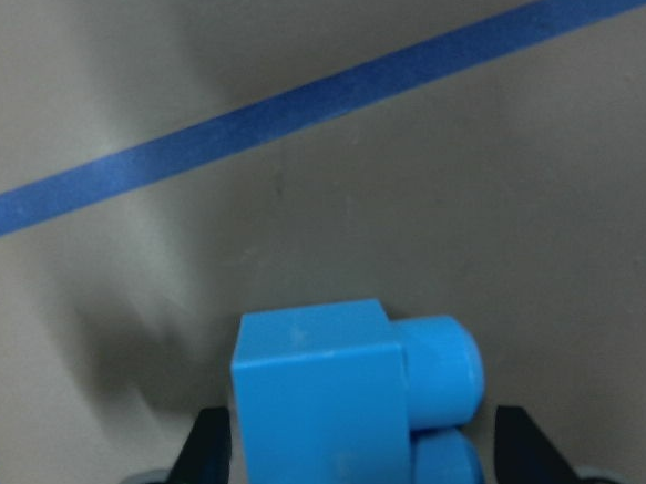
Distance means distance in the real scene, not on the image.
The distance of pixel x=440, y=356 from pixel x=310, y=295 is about 39 mm.
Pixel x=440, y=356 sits 121 mm from the camera.
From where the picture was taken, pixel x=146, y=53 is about 125 mm away.
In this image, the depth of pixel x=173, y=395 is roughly 146 mm.
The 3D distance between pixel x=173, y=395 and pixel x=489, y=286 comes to 94 mm.
